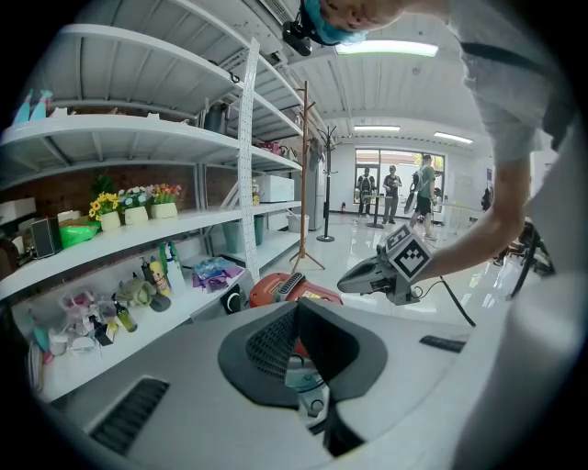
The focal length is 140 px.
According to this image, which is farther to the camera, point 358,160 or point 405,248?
point 358,160

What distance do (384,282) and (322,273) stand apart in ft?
3.445

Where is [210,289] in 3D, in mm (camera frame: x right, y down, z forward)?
(-494, 324, 700)

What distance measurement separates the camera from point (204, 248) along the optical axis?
1.162 metres

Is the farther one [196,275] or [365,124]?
[365,124]

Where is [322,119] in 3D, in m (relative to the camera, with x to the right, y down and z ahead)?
(0.684, -2.905, 2.890)

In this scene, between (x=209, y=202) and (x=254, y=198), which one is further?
(x=209, y=202)

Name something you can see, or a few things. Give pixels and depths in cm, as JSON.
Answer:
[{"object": "vacuum", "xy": [286, 289], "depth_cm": 34.1}]

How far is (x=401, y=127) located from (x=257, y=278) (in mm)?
5185

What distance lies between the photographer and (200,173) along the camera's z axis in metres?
1.015

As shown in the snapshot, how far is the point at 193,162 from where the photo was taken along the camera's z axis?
0.933 meters

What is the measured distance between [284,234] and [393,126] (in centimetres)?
372.7

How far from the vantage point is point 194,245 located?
3.605 feet

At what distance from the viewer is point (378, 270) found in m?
0.249

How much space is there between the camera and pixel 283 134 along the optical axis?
4.765ft

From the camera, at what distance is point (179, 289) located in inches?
24.26

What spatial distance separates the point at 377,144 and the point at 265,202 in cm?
496.9

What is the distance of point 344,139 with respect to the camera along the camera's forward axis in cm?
424.5
